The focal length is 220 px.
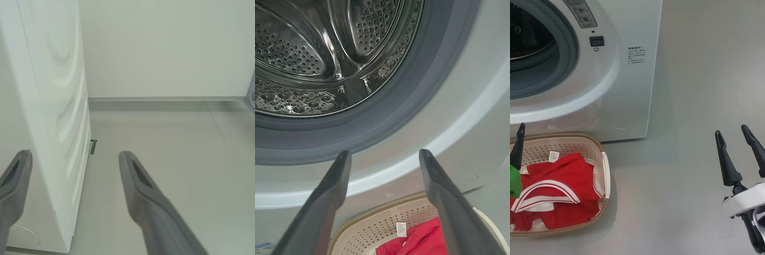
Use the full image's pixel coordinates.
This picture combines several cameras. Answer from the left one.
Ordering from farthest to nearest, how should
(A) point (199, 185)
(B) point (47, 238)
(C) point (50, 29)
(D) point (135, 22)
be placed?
(D) point (135, 22)
(A) point (199, 185)
(B) point (47, 238)
(C) point (50, 29)

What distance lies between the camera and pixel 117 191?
0.657 meters

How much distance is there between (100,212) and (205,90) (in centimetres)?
61.6

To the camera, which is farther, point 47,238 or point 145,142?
point 145,142

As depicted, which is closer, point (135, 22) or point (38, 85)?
point (38, 85)

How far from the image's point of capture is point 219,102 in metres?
1.087

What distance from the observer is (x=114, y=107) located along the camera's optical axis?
3.486 ft

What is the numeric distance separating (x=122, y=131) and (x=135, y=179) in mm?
815

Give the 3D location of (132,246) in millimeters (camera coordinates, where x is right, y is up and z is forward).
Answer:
(12, -280, 519)

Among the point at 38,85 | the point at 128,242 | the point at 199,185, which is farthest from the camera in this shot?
the point at 199,185

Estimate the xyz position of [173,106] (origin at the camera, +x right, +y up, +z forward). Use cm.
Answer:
(18.2, 9.0, 106.2)

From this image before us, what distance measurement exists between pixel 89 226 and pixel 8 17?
50.0 cm

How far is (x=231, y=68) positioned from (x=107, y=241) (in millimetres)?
725

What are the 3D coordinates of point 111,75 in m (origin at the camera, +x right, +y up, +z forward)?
(-0.068, 0.200, 0.886)

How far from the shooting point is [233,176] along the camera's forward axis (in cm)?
73.3

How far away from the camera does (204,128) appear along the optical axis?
36.85 inches

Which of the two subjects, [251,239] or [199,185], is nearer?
[251,239]

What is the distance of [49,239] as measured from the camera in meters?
0.424

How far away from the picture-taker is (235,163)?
2.555 ft

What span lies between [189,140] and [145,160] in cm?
19.2

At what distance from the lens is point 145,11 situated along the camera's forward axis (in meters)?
0.780

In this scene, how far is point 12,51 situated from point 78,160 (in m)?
0.395

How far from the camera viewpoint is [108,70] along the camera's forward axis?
34.45 inches
